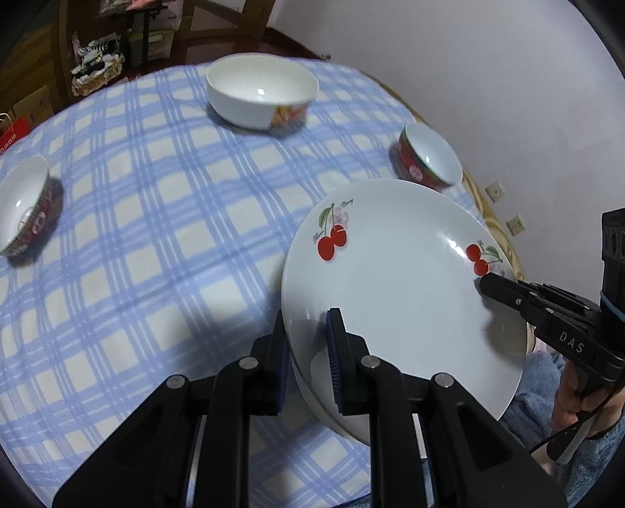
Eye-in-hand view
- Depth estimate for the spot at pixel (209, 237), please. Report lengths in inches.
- 7.5 inches
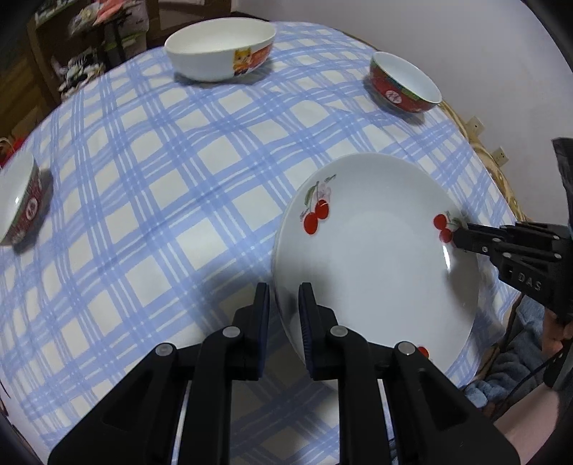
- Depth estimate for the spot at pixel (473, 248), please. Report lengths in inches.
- 5.4 inches
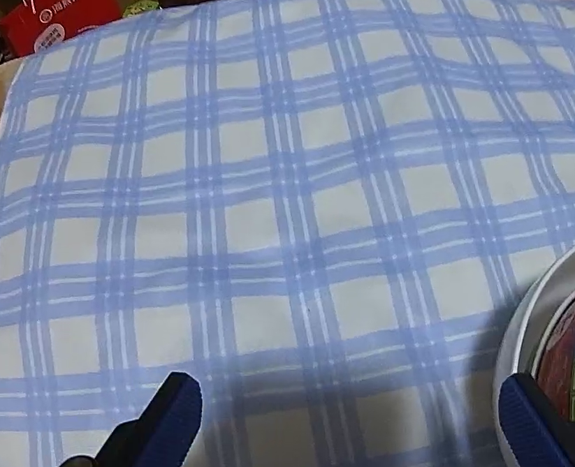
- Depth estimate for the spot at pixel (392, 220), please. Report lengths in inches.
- 8.7 inches
